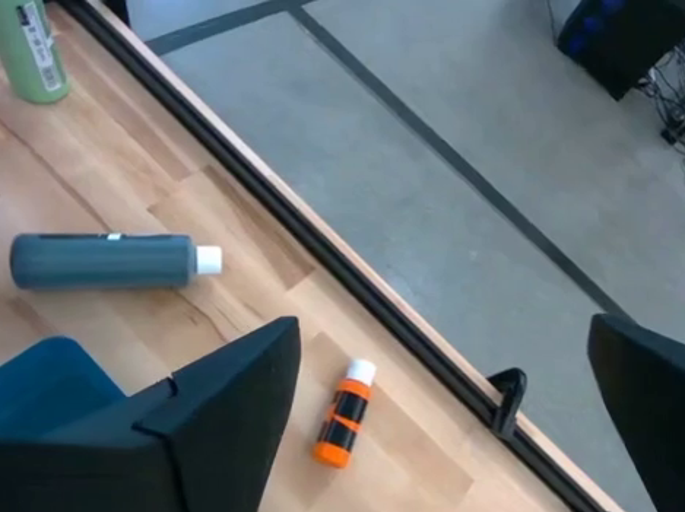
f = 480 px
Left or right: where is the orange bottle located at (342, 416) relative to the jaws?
Left

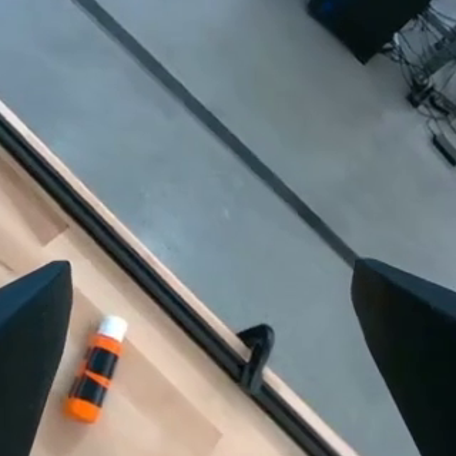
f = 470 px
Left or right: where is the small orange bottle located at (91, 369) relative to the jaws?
Left

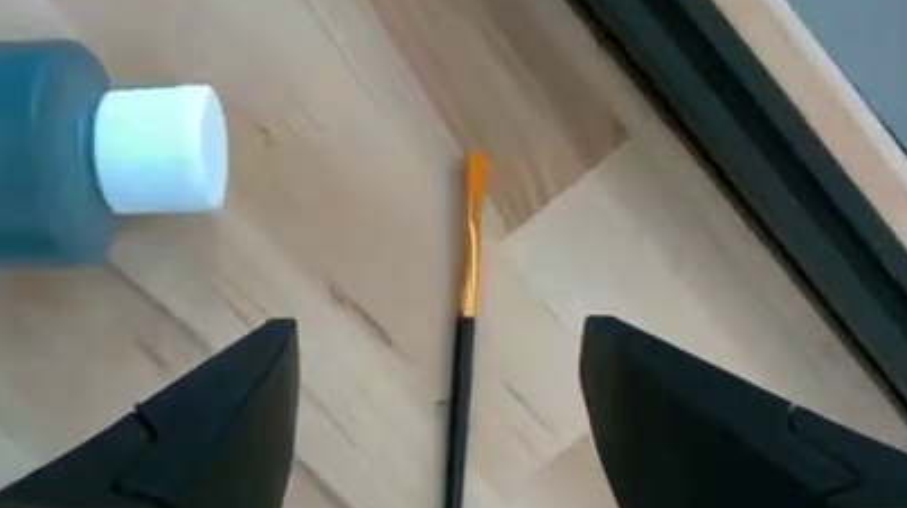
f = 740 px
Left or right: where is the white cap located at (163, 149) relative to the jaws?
Left

